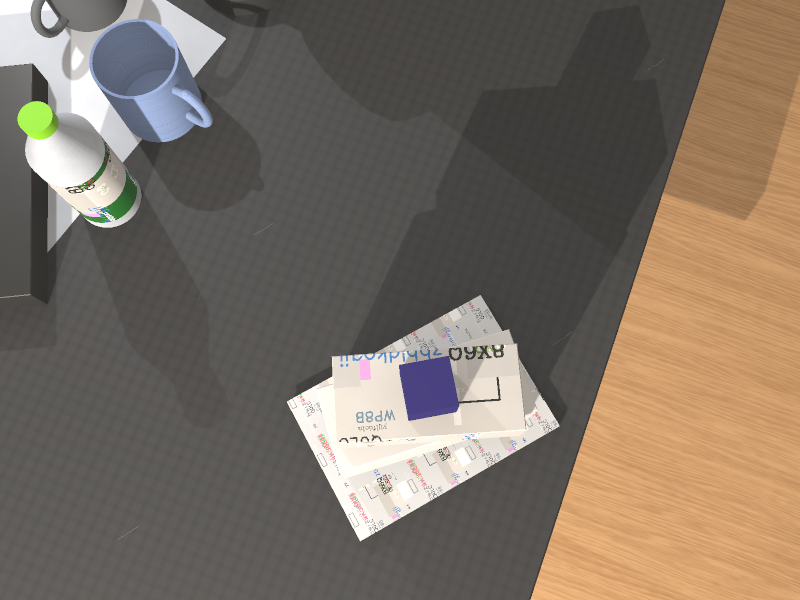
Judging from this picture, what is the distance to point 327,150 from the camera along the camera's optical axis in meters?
0.916

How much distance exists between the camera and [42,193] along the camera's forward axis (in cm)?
89.1

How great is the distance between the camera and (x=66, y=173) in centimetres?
76.6

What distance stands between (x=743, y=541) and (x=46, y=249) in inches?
49.38

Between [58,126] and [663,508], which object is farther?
[663,508]

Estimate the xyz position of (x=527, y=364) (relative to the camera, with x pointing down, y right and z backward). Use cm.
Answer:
(6.5, 12.9, -85.4)

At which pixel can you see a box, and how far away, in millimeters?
(383, 402), 696 millimeters

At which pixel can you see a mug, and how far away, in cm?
[141, 70], 92.8 cm

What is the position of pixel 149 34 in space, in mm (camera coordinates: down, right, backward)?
(-273, -258, -869)

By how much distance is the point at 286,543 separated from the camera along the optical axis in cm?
81.2

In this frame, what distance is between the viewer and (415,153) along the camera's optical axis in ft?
2.998

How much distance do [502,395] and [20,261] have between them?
50.1 centimetres

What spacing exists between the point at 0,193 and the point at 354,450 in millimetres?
459

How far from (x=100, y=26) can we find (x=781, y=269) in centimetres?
129.2

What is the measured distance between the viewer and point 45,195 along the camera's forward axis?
0.899 m

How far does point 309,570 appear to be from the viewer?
2.644 feet

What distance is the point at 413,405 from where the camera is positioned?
655 millimetres
